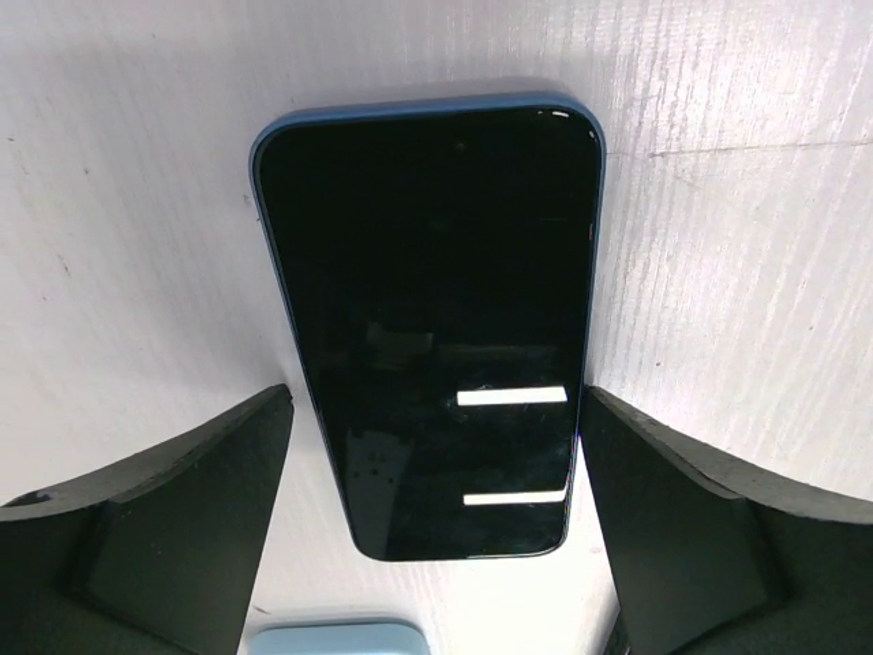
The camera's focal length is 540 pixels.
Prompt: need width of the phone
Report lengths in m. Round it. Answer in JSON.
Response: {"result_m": 0.07}

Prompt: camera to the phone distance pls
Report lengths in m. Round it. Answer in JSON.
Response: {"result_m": 0.11}

